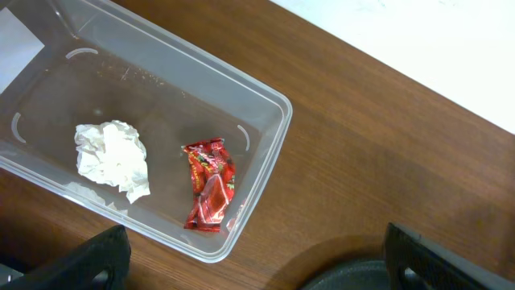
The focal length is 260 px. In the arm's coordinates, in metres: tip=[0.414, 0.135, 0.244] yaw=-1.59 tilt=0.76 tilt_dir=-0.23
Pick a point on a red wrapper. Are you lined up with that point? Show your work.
Red wrapper: at (212, 165)
Going straight down, the gripper lands at: (220, 226)
Gap right in the picture ≈ -0.013 m
Gap up in the picture ≈ 0.072 m
Picture right, in the arm's axes = (cos(yaw), sin(yaw)) = (cos(-1.59), sin(-1.59)) = (-0.019, -1.000)
Picture up, in the arm's axes = (-sin(yaw), cos(yaw)) = (1.000, -0.019)
Move = gap right × picture right + gap up × picture up = -0.013 × (-0.019, -1.000) + 0.072 × (1.000, -0.019) = (0.072, 0.012) m
Goal = tip + move = (0.414, 0.135) + (0.072, 0.012) = (0.486, 0.147) m
Distance to move = √(0.072² + 0.012²) = 0.073 m
Lined up (within 0.02 m)? 0.073 ≥ 0.02, so no
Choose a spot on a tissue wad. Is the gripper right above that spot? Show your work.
Tissue wad: at (111, 163)
Going straight down, the gripper lands at: (220, 226)
Gap right in the picture ≈ -0.126 m
Gap up in the picture ≈ 0.066 m
Picture right, in the arm's axes = (cos(yaw), sin(yaw)) = (cos(-1.59), sin(-1.59)) = (-0.019, -1.000)
Picture up, in the arm's axes = (-sin(yaw), cos(yaw)) = (1.000, -0.019)
Move = gap right × picture right + gap up × picture up = -0.126 × (-0.019, -1.000) + 0.066 × (1.000, -0.019) = (0.068, 0.125) m
Goal = tip + move = (0.414, 0.135) + (0.068, 0.125) = (0.482, 0.260) m
Distance to move = √(0.068² + 0.125²) = 0.142 m
Lined up (within 0.02 m)? 0.142 ≥ 0.02, so no
